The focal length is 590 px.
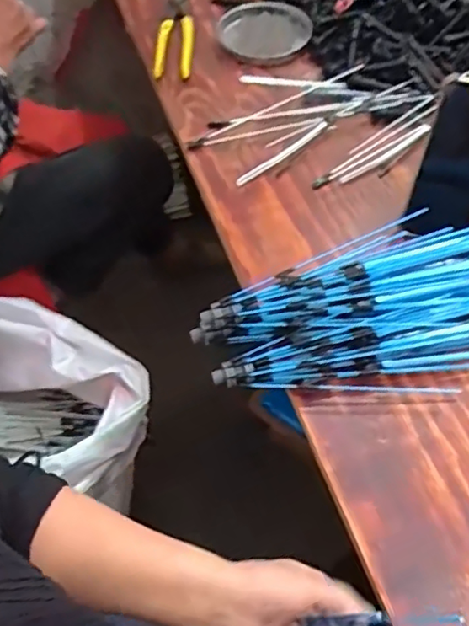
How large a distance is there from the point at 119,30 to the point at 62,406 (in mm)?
860

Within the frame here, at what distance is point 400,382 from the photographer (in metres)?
0.558

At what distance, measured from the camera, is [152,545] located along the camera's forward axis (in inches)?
16.18

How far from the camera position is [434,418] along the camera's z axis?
0.538 meters

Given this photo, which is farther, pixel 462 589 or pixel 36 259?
pixel 36 259

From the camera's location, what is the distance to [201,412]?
124.4cm

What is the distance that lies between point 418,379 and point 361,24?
562mm

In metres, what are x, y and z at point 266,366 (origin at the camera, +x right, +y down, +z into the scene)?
(0.029, 0.051, 0.543)

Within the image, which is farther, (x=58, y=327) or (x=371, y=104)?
(x=58, y=327)

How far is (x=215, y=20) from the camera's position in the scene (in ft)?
3.079

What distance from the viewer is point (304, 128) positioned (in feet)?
2.555

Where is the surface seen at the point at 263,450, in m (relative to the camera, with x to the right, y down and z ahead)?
(0.060, 0.295, 1.223)

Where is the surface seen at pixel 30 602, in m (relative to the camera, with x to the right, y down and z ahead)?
(-0.095, 0.134, 0.257)

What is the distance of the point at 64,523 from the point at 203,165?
1.643ft

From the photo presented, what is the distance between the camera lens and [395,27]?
867 millimetres

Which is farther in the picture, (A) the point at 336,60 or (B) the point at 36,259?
(B) the point at 36,259

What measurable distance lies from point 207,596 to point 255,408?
2.777 feet

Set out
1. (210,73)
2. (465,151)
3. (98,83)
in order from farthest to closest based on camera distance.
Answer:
(98,83) → (210,73) → (465,151)

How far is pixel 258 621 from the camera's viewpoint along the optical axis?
0.399 meters

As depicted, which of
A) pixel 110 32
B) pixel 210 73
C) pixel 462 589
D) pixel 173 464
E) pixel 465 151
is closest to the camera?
pixel 462 589

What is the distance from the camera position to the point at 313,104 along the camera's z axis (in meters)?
0.806

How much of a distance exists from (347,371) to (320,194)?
0.253 m

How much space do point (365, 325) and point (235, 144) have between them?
33.4 centimetres
